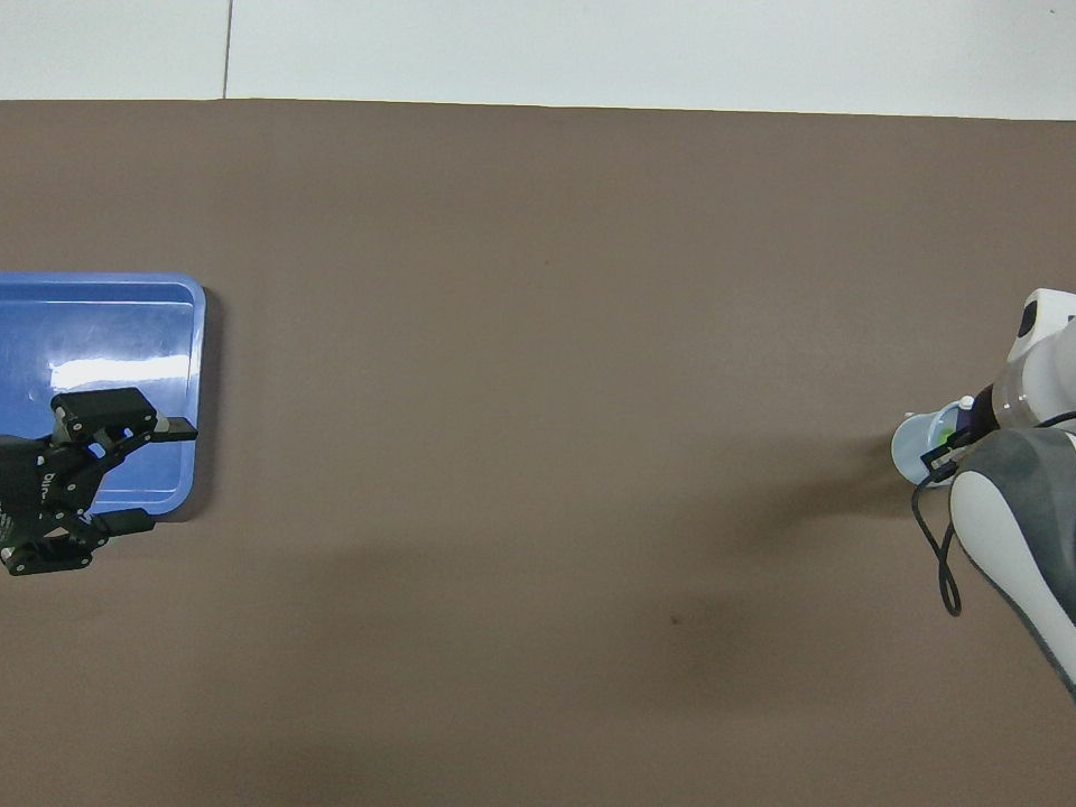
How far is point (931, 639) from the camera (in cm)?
85.0
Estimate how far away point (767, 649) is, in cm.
84.9
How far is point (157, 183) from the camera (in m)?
0.916
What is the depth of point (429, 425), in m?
0.881
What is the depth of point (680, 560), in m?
0.860
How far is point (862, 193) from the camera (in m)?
0.927
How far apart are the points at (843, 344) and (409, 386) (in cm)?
50.7
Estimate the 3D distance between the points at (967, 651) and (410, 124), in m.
0.881
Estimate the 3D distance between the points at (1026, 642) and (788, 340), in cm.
42.3
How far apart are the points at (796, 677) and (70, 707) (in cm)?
78.5
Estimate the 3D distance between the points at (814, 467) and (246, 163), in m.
0.761
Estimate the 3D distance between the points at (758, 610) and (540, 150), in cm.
59.3
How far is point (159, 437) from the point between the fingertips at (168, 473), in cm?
5.8
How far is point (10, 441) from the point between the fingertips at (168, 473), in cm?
12.8
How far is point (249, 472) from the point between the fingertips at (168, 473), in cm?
24.8
